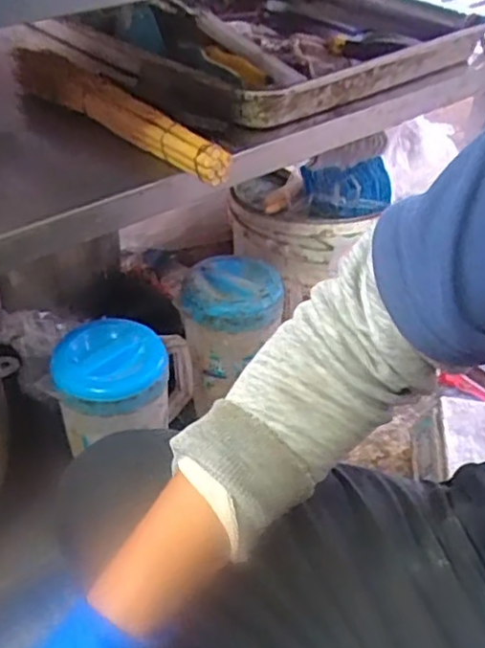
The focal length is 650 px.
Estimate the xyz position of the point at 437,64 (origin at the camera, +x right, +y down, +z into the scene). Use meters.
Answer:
(0.227, -0.303, 0.792)

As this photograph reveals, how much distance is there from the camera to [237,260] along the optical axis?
2.710 feet

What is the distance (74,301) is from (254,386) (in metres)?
0.530

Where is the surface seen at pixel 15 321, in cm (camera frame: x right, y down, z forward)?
(-27.3, -0.3, 76.6)

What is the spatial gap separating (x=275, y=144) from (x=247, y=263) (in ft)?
0.682

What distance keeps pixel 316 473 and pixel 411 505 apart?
139 mm

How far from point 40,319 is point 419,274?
55.9 centimetres

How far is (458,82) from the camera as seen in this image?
0.801 metres

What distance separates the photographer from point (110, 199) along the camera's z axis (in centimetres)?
53.9

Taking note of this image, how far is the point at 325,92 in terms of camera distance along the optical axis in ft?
2.245

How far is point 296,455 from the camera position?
15.21 inches

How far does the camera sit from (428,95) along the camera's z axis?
2.518 feet

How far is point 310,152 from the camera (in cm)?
69.0

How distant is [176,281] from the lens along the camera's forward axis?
1030mm

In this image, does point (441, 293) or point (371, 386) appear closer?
point (441, 293)

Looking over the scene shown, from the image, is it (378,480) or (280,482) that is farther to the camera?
(378,480)

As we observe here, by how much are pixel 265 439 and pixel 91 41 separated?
55.5 centimetres

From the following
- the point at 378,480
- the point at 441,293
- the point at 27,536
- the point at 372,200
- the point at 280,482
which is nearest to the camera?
the point at 441,293

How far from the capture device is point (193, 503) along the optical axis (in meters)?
0.363

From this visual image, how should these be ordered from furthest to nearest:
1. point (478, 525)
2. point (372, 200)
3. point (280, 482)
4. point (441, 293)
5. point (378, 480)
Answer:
1. point (372, 200)
2. point (378, 480)
3. point (478, 525)
4. point (280, 482)
5. point (441, 293)

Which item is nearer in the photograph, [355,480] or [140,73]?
[355,480]

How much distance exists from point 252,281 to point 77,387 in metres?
0.265

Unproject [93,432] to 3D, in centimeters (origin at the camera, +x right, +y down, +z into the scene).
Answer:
(-16.4, 11.9, 69.9)
